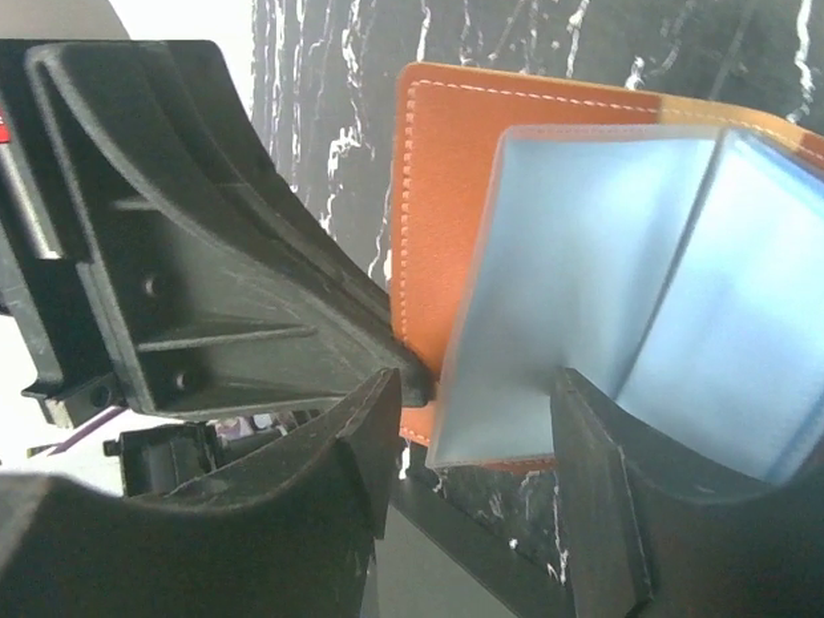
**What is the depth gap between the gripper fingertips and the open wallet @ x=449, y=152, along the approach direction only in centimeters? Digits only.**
2.8

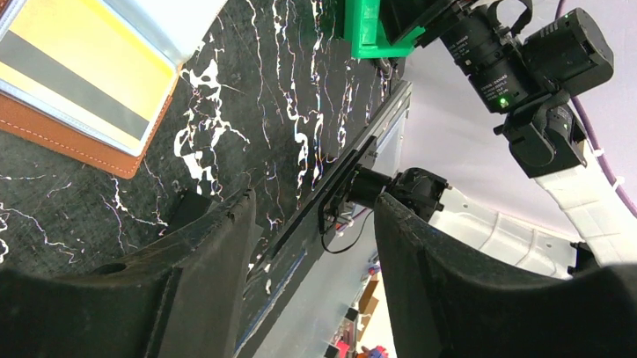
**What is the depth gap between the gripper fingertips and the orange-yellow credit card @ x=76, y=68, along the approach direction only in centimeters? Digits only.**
6.2

